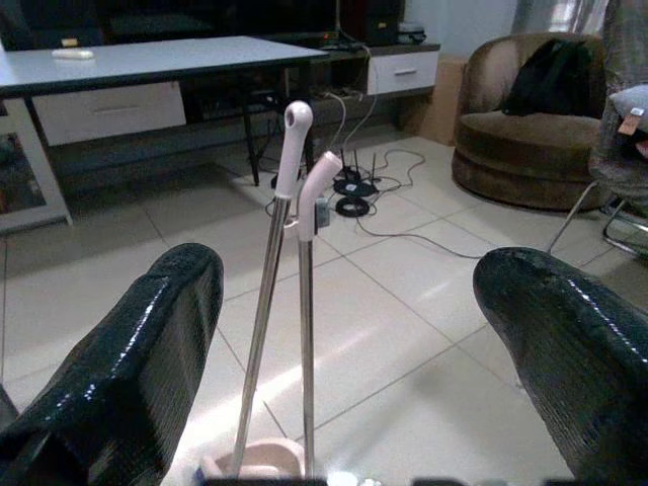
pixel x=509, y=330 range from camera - 9.2cm
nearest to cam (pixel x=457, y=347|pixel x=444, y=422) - pixel x=444, y=422
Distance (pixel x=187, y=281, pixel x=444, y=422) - 101.1cm
